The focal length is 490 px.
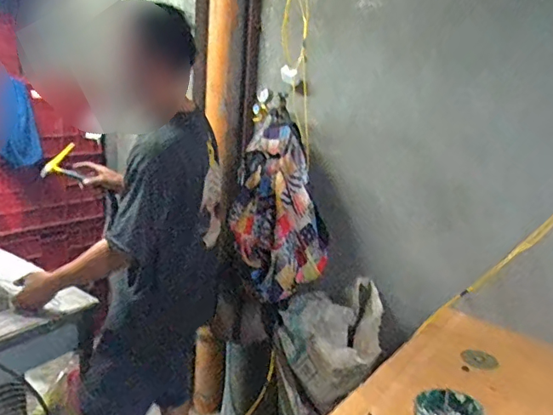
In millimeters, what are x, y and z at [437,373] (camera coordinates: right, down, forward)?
(376, 388, 1147)

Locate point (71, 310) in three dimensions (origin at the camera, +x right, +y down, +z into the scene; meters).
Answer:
(-0.590, 0.297, 1.411)

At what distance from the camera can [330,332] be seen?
1534mm

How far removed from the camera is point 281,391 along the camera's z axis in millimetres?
1573

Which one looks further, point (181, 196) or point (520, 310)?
point (520, 310)

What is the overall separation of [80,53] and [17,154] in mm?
716

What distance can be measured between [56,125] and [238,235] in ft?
4.216

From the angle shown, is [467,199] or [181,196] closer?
[181,196]

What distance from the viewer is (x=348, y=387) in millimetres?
1309

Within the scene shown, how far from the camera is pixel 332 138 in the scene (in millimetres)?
1582

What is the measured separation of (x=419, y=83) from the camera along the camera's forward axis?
1.378 meters

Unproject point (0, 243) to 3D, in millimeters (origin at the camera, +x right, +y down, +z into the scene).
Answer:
(-1169, 153, 2080)

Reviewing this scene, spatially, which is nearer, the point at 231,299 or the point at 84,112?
the point at 231,299

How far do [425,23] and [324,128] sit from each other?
0.432 meters

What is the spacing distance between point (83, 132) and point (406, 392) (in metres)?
1.820

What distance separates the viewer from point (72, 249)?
223.8cm

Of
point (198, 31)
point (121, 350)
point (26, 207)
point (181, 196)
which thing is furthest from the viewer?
point (26, 207)

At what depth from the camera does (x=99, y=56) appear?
1440 millimetres

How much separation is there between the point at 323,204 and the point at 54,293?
889 millimetres

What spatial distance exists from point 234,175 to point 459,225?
73.2 centimetres

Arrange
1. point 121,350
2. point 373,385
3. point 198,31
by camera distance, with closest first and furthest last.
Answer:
point 373,385, point 121,350, point 198,31

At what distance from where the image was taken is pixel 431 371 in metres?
1.148

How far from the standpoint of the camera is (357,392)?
1040 mm
